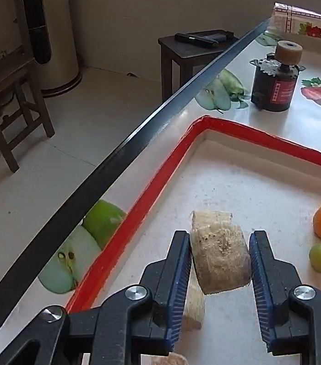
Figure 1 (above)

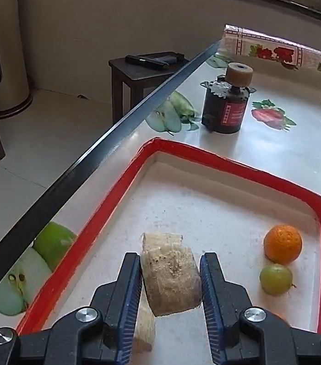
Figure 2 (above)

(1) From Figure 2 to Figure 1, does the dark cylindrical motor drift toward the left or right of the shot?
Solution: right
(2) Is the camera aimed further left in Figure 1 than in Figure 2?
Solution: yes
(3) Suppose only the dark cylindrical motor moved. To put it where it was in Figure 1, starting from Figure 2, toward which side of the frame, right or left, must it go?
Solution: right
